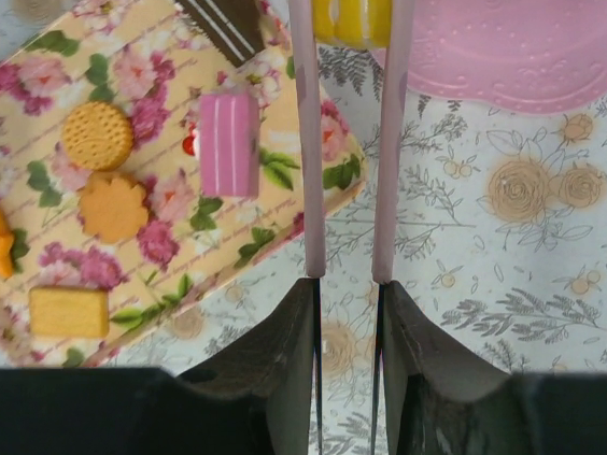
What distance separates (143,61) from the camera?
1.111 feet

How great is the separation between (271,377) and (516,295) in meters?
0.277

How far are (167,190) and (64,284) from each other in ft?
0.347

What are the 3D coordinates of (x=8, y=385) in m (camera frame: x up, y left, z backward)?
(-0.012, 0.021, -0.036)

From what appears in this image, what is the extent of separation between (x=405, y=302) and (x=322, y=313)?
8.61 inches

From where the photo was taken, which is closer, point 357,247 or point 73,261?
point 357,247

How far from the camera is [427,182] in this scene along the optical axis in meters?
0.312

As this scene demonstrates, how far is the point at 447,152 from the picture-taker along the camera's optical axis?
0.309m

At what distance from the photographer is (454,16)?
0.991 ft

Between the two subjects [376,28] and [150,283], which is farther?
[150,283]

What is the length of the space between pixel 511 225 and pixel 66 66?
33.3cm

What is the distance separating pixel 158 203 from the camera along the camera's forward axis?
341 millimetres

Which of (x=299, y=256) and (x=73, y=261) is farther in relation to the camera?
(x=73, y=261)

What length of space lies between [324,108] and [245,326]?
6.42 inches

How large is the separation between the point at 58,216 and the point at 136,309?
0.087 m

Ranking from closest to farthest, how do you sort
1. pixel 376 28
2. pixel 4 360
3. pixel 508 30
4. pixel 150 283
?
pixel 376 28 < pixel 508 30 < pixel 150 283 < pixel 4 360

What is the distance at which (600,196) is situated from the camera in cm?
29.2

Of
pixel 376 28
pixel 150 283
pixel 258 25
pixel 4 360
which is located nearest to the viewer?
pixel 376 28

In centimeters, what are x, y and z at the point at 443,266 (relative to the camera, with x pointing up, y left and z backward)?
(-2.7, -9.7, -31.3)

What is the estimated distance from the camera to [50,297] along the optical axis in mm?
351

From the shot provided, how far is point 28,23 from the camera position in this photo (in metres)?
0.357

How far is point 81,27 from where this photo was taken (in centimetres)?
34.3

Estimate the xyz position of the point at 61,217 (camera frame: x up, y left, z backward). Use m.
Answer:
(0.007, 0.173, -0.354)
